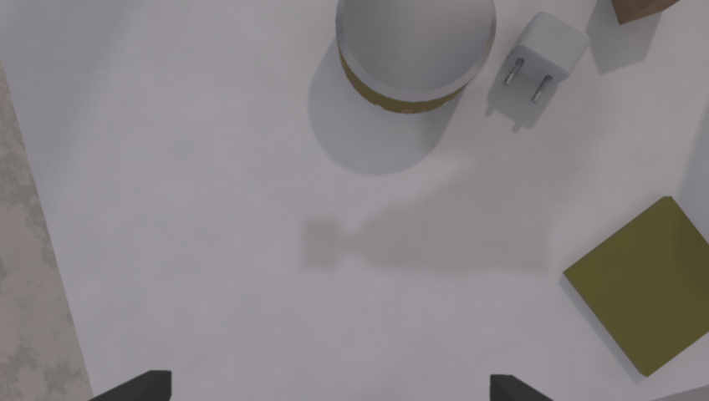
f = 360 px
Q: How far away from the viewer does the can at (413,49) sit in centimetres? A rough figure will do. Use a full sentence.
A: The image puts the can at (413,49) at a depth of 19 centimeters.
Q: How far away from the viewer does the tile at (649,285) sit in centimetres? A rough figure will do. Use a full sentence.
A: The image puts the tile at (649,285) at a depth of 21 centimeters.
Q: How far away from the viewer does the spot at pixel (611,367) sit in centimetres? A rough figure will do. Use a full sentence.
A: The image puts the spot at pixel (611,367) at a depth of 22 centimeters.
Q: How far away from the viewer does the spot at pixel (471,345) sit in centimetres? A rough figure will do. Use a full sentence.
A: The image puts the spot at pixel (471,345) at a depth of 22 centimeters.
